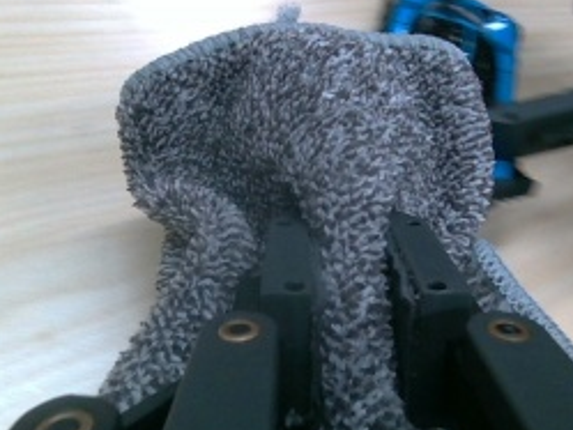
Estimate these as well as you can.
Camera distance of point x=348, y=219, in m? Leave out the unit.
0.080
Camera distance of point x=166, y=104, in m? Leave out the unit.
0.098
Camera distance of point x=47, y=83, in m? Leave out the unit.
0.187
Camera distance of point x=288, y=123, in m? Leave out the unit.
0.087
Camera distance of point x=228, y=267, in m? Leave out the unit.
0.085
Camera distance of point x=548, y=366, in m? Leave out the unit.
0.059
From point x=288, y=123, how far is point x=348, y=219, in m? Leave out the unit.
0.020
